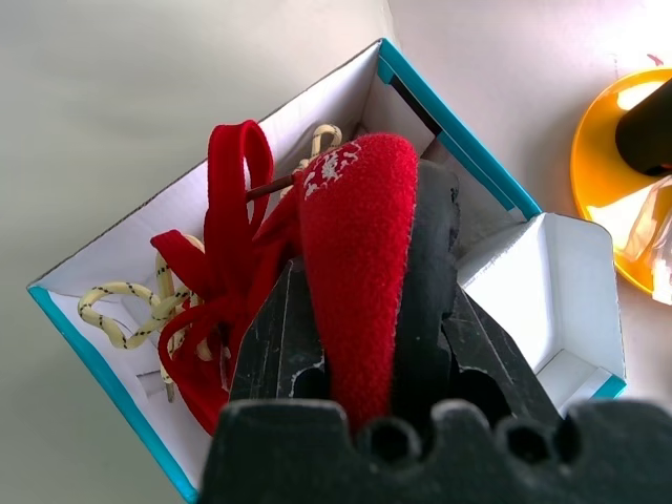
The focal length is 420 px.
**Question:** Find the depth of point (456, 147).
A: 210 mm
B: 51 mm
C: 81 mm
D: 131 mm
**Answer:** A

**Question:** Find the depth of point (524, 71).
A: 313 mm
B: 195 mm
**Answer:** A

**Question:** Find the depth of point (342, 279).
A: 31 mm
B: 63 mm
C: 7 mm
D: 15 mm
**Answer:** B

**Question:** Find the depth of point (503, 171).
A: 201 mm
B: 110 mm
**Answer:** A

**Question:** Find the depth of point (644, 284).
A: 553 mm
B: 1047 mm
C: 1983 mm
D: 292 mm
**Answer:** D

**Question:** Find the depth of point (141, 334).
A: 112 mm
B: 161 mm
C: 230 mm
D: 78 mm
**Answer:** B

**Question:** Compute the norm of the vector from point (456, 147) to point (342, 279).
A: 46 mm
B: 169 mm
C: 88 mm
**Answer:** B

**Question:** How far into the scene is point (208, 240), counting from the camera?
A: 69 mm
B: 263 mm
C: 134 mm
**Answer:** C

